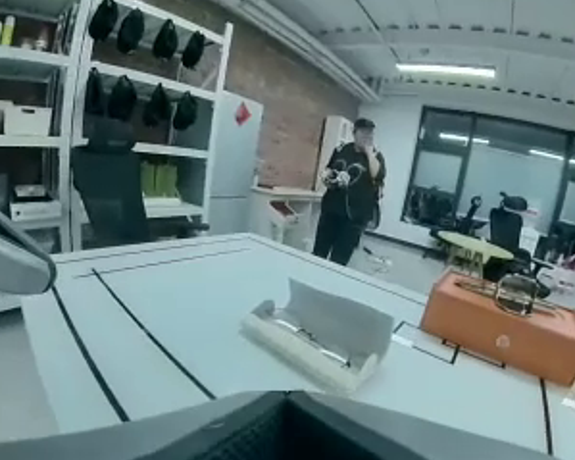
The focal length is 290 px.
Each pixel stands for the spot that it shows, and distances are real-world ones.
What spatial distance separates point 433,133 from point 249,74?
11.379 ft

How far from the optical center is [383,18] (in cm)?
290.7

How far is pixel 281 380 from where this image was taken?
27.9 centimetres

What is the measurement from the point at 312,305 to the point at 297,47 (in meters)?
3.795

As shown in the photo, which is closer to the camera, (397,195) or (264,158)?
(264,158)

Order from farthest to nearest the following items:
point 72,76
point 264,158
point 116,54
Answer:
point 264,158 → point 116,54 → point 72,76

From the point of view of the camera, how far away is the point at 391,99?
5036mm

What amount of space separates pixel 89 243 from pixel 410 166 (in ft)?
16.390

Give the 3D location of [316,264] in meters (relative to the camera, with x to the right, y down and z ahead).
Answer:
(0.067, 0.081, 0.672)

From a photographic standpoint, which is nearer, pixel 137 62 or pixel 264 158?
pixel 137 62

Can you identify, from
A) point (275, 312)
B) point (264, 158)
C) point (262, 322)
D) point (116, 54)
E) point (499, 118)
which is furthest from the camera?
point (499, 118)

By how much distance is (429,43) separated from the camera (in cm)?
287.4

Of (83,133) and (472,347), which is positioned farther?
(83,133)

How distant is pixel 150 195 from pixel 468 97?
5.066m

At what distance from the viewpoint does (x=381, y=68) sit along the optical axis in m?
4.428

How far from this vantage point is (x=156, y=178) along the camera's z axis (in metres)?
2.071

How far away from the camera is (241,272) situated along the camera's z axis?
56.0 centimetres

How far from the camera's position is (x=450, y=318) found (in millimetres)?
390

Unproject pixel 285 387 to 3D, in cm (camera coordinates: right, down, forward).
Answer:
(-0.2, 15.8, 26.7)

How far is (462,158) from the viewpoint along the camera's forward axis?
4526 mm

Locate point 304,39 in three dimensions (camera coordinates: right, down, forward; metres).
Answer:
(0.192, -2.222, 3.070)

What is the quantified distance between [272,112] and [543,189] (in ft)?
14.514

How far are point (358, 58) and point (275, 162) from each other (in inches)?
89.90
